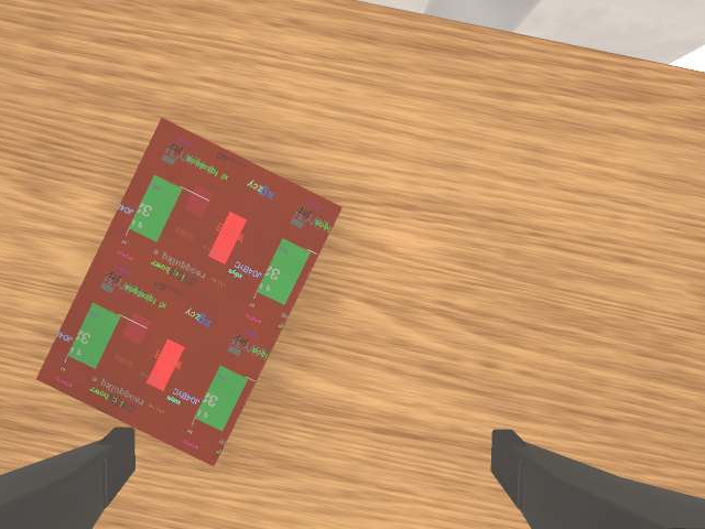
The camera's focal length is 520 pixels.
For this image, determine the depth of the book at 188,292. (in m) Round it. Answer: That's 0.35 m.
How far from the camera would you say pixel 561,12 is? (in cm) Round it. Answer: Pixel 561,12 sits about 88 cm away.
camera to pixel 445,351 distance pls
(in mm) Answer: It's 396 mm away.
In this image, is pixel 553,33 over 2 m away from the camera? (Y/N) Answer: N.
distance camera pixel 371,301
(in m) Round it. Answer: About 0.39 m from the camera.
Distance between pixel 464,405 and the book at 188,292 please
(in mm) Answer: Somewhere around 219 mm.
